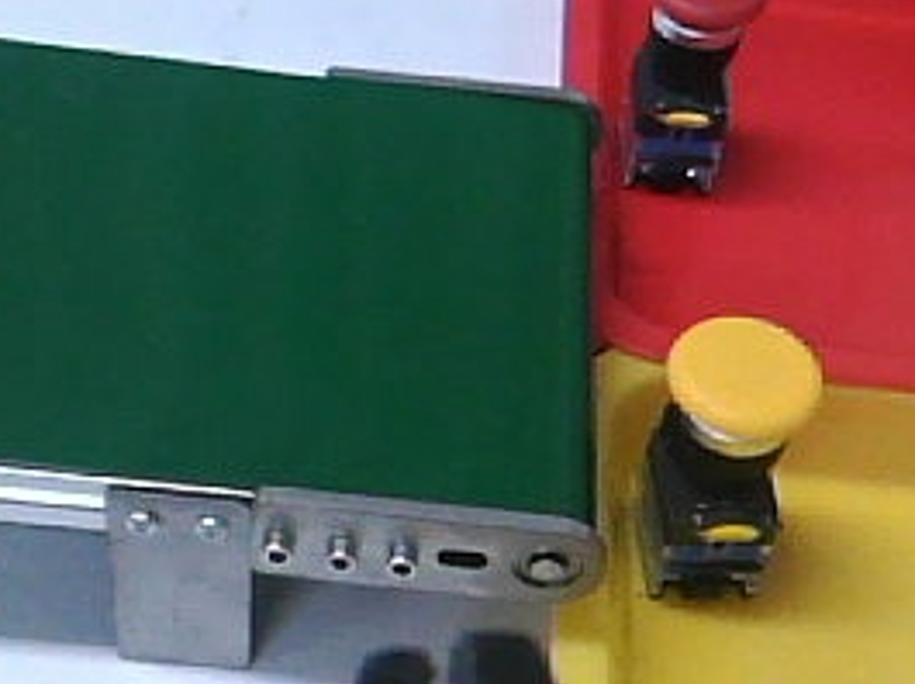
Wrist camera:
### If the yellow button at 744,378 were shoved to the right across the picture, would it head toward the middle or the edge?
the edge

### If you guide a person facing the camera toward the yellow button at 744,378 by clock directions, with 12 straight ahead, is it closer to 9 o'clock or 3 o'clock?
9 o'clock

